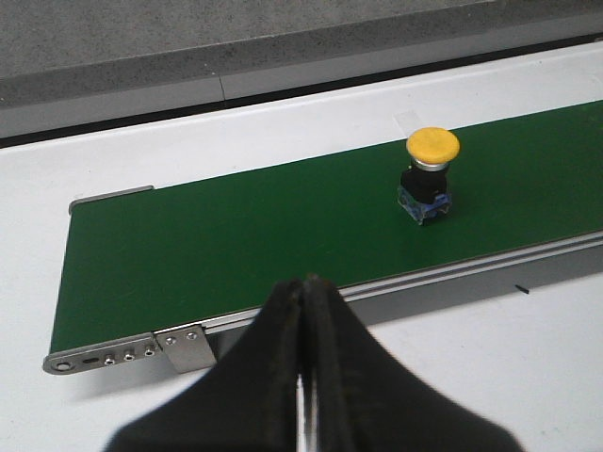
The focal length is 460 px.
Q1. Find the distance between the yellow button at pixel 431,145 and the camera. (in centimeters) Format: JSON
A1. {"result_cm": 33.5}

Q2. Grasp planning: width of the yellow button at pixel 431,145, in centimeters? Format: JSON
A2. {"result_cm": 3.7}

